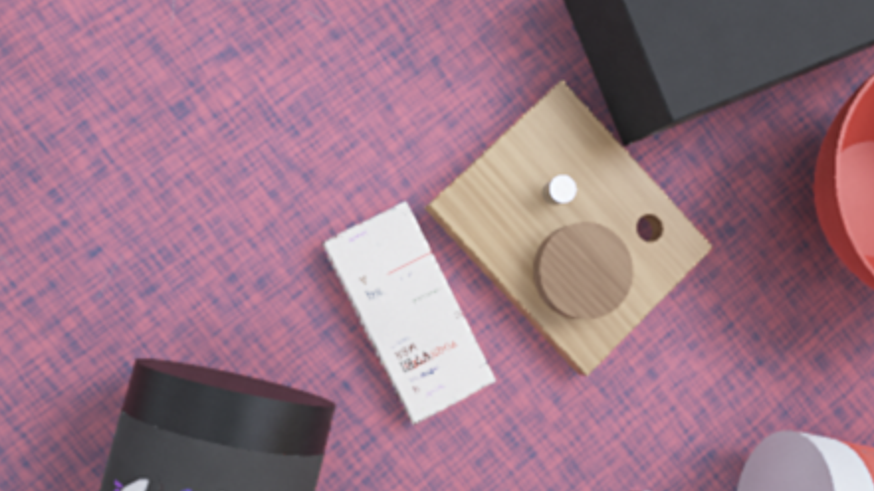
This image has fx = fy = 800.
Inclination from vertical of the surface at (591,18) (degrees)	0°
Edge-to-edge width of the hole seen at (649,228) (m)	0.011 metres
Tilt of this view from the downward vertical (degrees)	12°
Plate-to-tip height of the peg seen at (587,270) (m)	0.009 metres
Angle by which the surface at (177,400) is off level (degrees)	26°
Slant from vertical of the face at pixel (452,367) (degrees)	90°
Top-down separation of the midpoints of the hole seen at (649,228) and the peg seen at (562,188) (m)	0.039 metres
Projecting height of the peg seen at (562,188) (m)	0.010 metres
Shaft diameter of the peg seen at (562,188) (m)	0.009 metres
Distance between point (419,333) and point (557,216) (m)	0.068 metres
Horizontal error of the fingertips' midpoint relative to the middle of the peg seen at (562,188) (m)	0.110 metres
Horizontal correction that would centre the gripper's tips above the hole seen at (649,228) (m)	0.135 metres
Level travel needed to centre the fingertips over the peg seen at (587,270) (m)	0.102 metres
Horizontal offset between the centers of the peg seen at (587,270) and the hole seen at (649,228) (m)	0.033 metres
